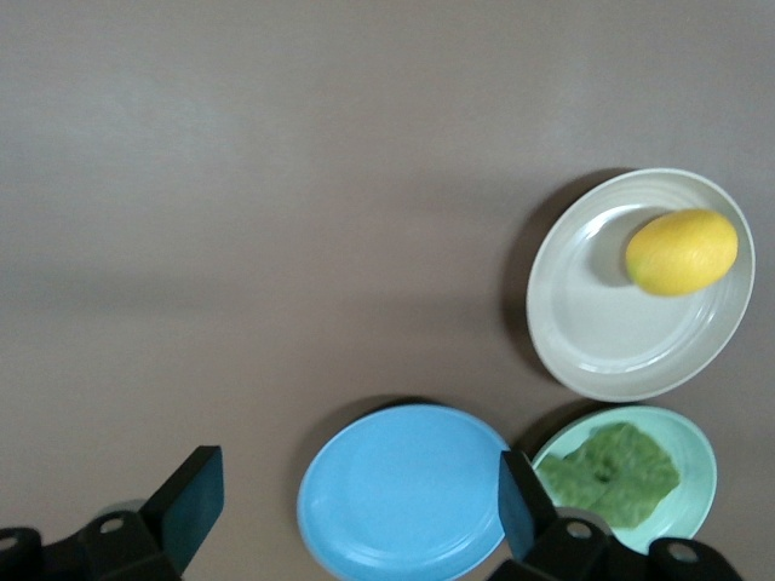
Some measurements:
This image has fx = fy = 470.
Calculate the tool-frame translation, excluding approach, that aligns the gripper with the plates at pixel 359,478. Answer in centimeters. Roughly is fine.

left by 2 centimeters / down by 13 centimeters

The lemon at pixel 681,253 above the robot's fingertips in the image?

yes

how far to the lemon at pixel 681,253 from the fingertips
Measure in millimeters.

295 millimeters

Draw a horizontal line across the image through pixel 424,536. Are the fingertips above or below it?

above

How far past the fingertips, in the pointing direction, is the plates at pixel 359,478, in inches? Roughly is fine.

10 inches

